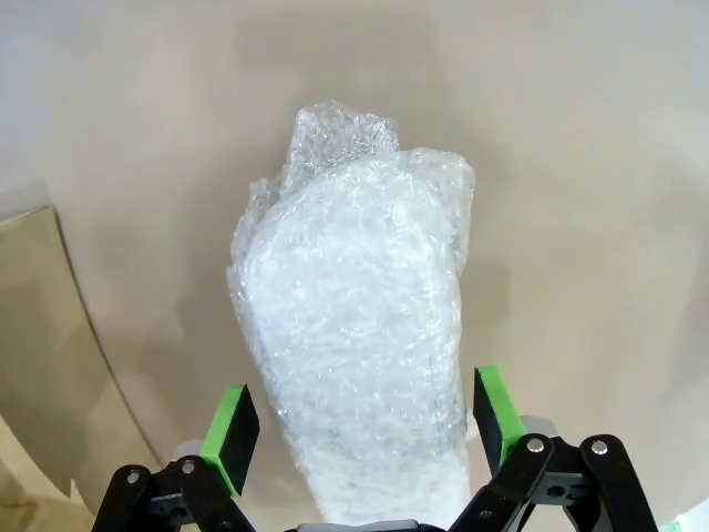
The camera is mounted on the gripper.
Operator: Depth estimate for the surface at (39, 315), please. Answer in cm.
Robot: 13.8 centimetres
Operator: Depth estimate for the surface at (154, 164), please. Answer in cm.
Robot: 15.2 centimetres
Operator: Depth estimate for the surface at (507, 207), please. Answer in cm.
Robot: 16.7 centimetres
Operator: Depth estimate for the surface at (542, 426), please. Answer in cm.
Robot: 10.4 centimetres
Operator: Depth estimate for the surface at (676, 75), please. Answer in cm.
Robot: 14.4 centimetres
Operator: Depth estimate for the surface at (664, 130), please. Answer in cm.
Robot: 15.5 centimetres
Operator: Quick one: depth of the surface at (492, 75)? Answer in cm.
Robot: 14.7 centimetres
